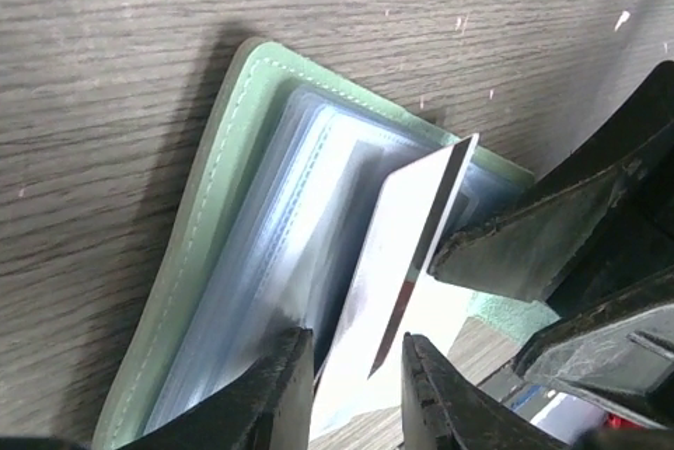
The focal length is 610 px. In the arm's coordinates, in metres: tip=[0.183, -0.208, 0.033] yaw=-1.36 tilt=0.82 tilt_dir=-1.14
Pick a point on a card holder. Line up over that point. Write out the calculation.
Card holder: at (191, 278)
Spot straight below the gripper: (322, 316)
Gap right in the picture ≈ -0.030 m
Gap up in the picture ≈ 0.030 m
Picture right, in the arm's axes = (cos(yaw), sin(yaw)) = (cos(-1.36), sin(-1.36)) = (0.209, -0.978)
Picture up, in the arm's axes = (-sin(yaw), cos(yaw)) = (0.978, 0.209)
Move = gap right * picture right + gap up * picture up = -0.030 * (0.209, -0.978) + 0.030 * (0.978, 0.209) = (0.023, 0.036) m
Target = tip + move = (0.183, -0.208) + (0.023, 0.036) = (0.206, -0.172) m
Length of the move = sqrt(0.023^2 + 0.036^2) = 0.043 m
Lined up already (within 0.02 m)? 0.043 >= 0.02, so no
